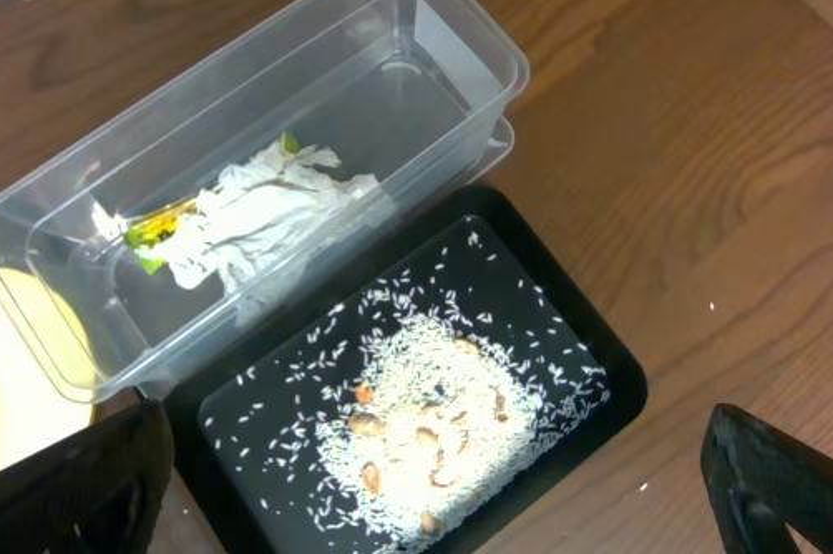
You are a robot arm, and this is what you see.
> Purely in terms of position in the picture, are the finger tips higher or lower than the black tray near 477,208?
lower
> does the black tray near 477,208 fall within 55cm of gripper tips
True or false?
true
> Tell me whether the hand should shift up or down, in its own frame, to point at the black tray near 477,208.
down
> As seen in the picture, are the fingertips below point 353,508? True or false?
false
